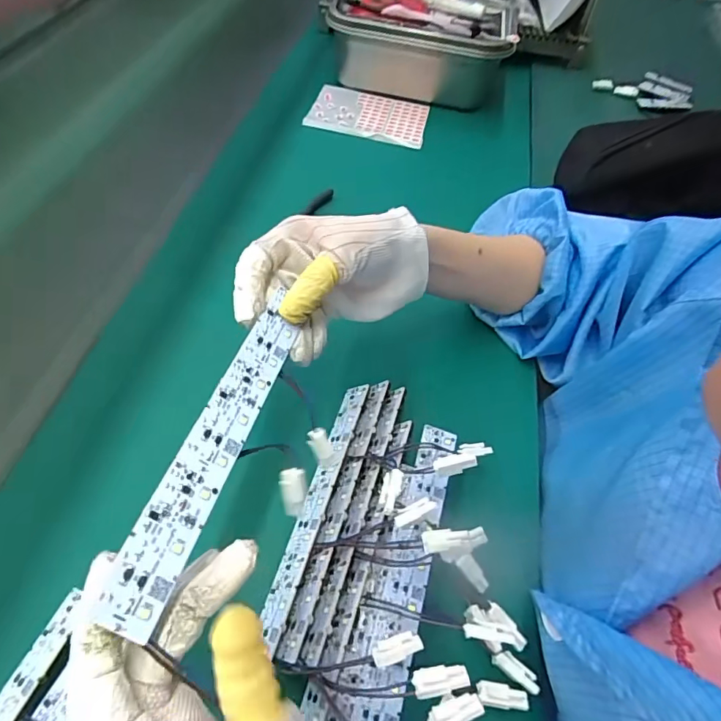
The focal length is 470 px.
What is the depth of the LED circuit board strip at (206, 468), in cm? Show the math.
Endpoints: (282, 297), (113, 634)
Physical span ≈ 17.5 cm
Span in pixels = √((282 - 113)² + (634 - 297)²) = 377 px
Depth = focal length × physical span / span in pixels = 470 × 17.5 / 377 = 21.8 cm
